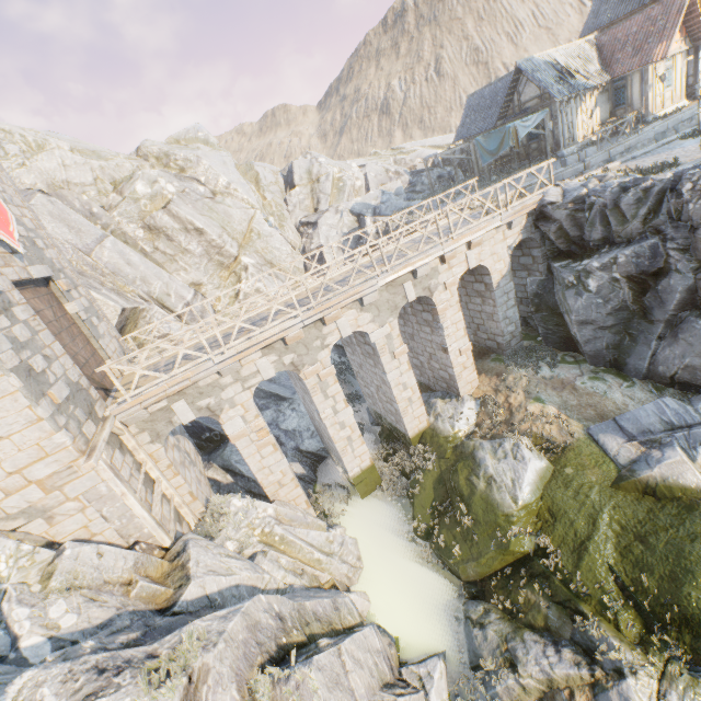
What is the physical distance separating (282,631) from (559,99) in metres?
29.8

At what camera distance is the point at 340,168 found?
33.5 m

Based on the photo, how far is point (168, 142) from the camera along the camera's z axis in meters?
28.6

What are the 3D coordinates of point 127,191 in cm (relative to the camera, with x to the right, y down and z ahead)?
(-1459, -1043, 2294)

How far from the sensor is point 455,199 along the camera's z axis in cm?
2406

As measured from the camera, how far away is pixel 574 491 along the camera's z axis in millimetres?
10711

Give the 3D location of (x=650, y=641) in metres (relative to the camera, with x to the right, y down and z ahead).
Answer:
(6.68, 6.49, 7.82)

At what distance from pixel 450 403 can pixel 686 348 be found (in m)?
8.13

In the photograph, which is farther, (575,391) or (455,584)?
(575,391)

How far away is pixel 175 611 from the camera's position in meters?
7.11

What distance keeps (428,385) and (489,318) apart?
4438mm

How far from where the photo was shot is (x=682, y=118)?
21.3 meters

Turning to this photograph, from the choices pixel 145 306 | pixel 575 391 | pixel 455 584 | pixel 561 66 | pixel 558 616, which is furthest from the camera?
pixel 561 66

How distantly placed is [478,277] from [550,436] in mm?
7136

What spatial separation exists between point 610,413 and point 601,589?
5.94 meters

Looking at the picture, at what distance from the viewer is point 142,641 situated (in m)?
5.73

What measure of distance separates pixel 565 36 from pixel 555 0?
38.6 ft

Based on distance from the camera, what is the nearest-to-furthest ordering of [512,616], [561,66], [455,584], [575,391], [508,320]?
[512,616], [455,584], [575,391], [508,320], [561,66]

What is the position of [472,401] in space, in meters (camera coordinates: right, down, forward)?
(5.38, 2.24, 15.45)

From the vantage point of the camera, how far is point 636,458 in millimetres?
10836

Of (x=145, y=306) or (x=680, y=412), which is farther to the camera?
(x=145, y=306)

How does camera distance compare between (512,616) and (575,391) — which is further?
(575,391)

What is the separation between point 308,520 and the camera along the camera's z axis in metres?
12.4
